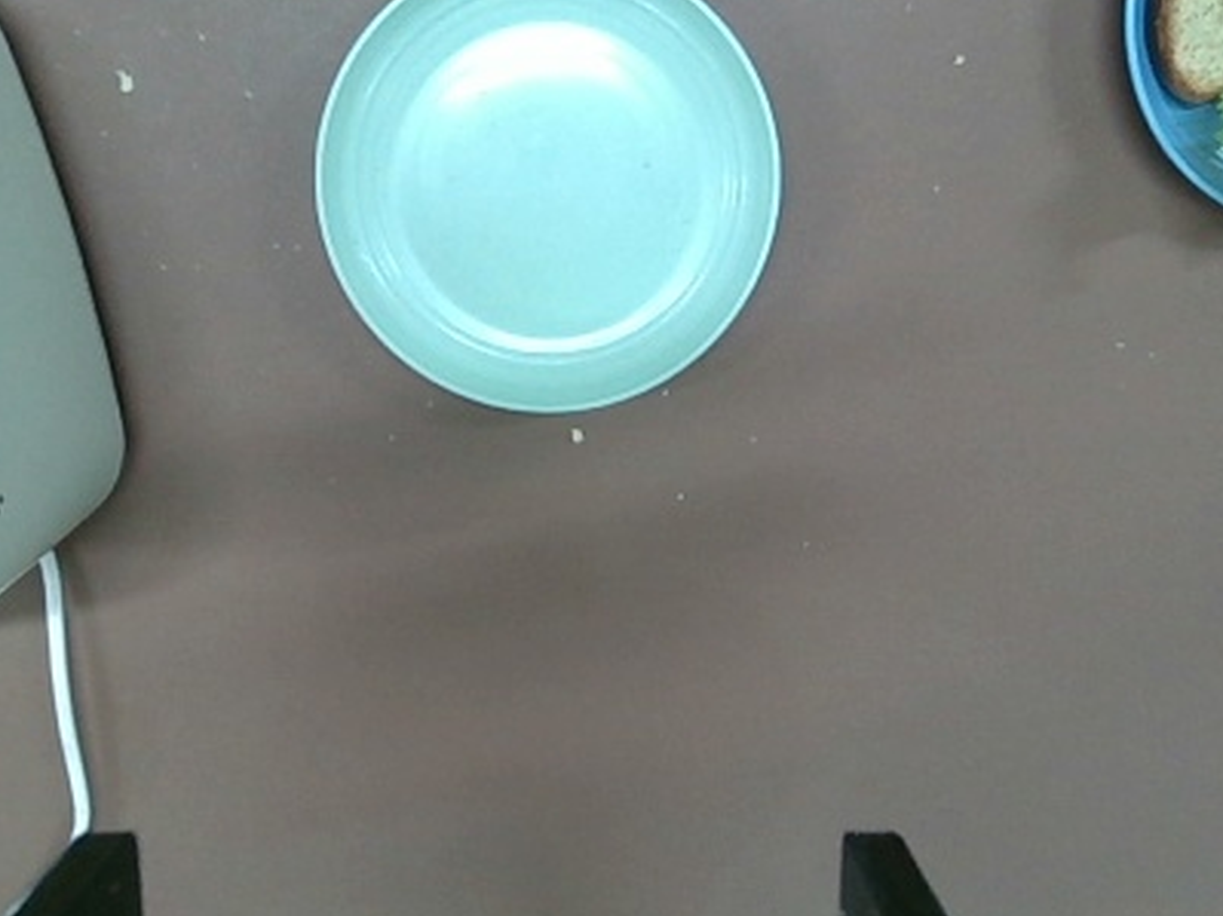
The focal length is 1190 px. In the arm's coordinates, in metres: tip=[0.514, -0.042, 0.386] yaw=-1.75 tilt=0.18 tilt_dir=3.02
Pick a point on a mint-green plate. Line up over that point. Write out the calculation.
Mint-green plate: at (547, 173)
Going straight down, the gripper lands at: (538, 318)
Error right in the picture ≈ 0.005 m
Error up in the picture ≈ 0.065 m
Picture right, in the arm's axes = (cos(yaw), sin(yaw)) = (cos(-1.75), sin(-1.75)) = (-0.178, -0.984)
Picture up, in the arm's axes = (-sin(yaw), cos(yaw)) = (0.984, -0.178)
Move = error right × picture right + error up × picture up = 0.005 × (-0.178, -0.984) + 0.065 × (0.984, -0.178) = (0.063, -0.016) m
Goal = tip + move = (0.514, -0.042) + (0.063, -0.016) = (0.577, -0.058) m
Distance to move = √(0.063² + (-0.016)²) = 0.065 m
Lined up before moving (within 0.02 m)? 0.065 ≥ 0.02, so no
